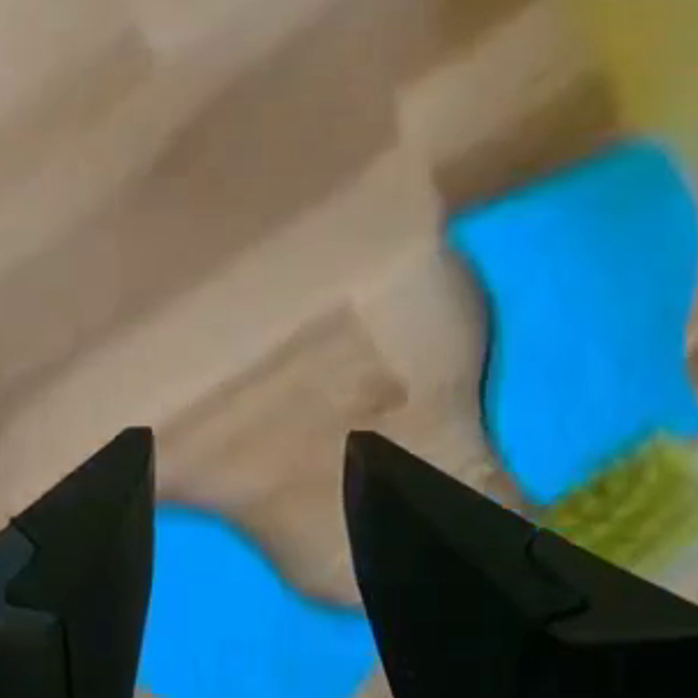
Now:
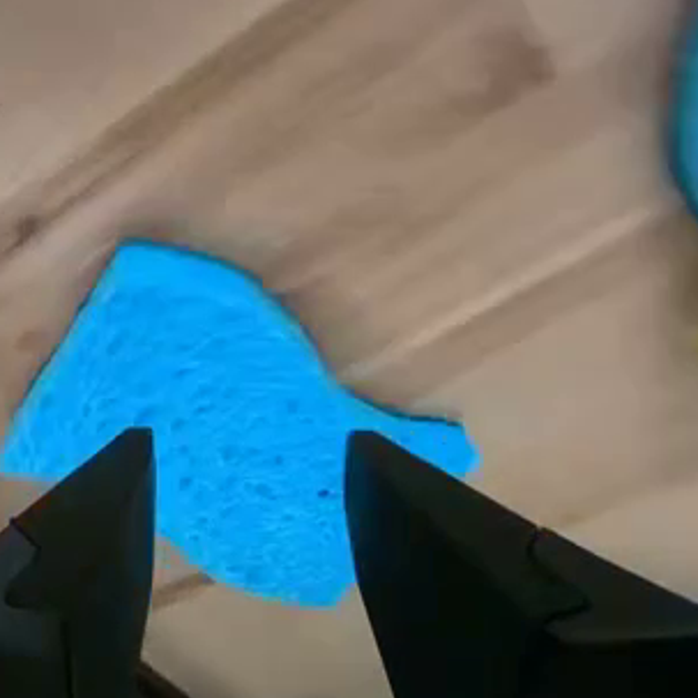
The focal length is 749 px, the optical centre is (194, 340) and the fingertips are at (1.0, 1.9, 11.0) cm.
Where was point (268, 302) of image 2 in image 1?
[240, 541]
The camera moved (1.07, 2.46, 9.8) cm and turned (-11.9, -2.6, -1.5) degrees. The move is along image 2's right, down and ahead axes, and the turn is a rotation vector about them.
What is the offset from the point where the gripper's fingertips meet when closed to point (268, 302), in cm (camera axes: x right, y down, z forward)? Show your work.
Match in image 1: (240, 541)
Lens distortion: small
With the camera's turn undone = (240, 541) rotated by (11.9, 2.6, 1.5) degrees = (269, 383)
Disparity in y = 383 - 302 = 81 px
Pixels from centre = 383 - 340 = 43 px
Depth = (focal length × move down - pixels from centre × move ahead) / disparity = (749 × 2.46 - 43 × 9.8) / 81 = (1842.54 - 421.4) / 81 = 1421.14 / 81 = 17.5 cm
Right of the camera = (x - centre x) × depth / focal length = (268 - 194) × 17.5 / 749 = 1.7 cm
Down from the camera = (y - centre y) × depth / focal length = (302 - 340) × 17.5 / 749 = -0.9 cm
Offset = (right, down, depth) - fingertips = (1.7, -0.9, 17.5) - (1.0, 1.9, 11.0) = (0.7, -2.8, 6.5) cm
Between the fingers? no
